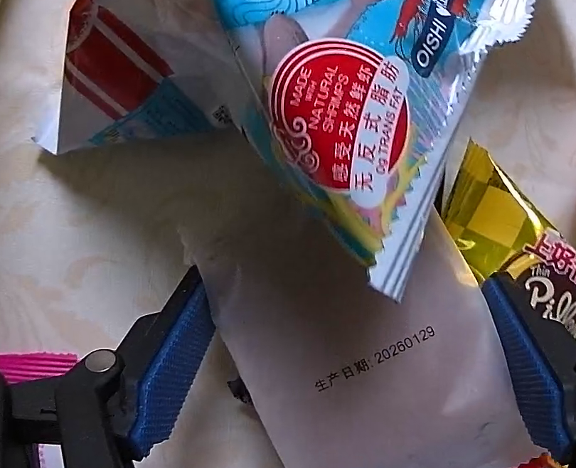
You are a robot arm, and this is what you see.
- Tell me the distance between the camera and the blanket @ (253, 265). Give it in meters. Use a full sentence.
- I can't see the blanket here.
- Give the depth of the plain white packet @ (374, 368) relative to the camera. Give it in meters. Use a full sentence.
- The image puts the plain white packet @ (374, 368) at a depth of 0.103 m.
